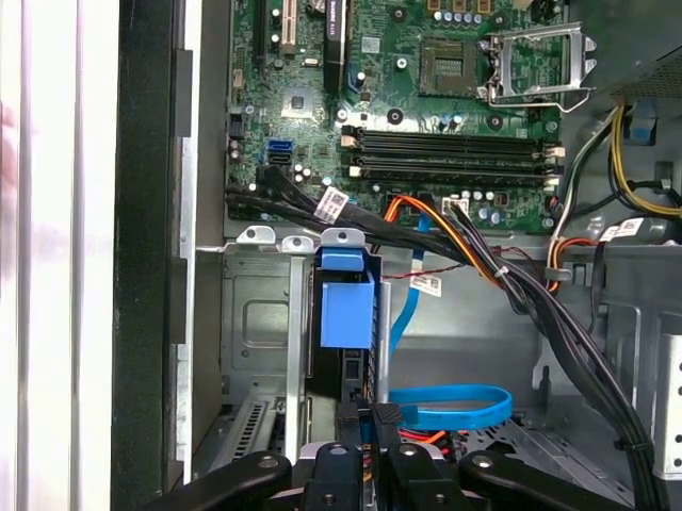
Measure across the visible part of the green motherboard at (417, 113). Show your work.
Physical span: about 24.5 cm
Opposite edges: (230, 110), (560, 116)
Apparent span = sqrt((560 - 230)^2 + (116 - 110)^2) = 330 px
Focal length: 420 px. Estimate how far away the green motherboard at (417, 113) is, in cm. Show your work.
Depth = focal length * physical span / apparent span = 420 * 24.5 / 330 = 31.2 cm
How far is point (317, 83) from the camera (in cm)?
30.8
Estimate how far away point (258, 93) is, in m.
0.30
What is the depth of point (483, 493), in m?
0.10
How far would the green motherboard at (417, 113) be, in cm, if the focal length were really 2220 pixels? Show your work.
Depth = focal length * physical span / apparent span = 2220 * 24.5 / 330 = 164.8 cm
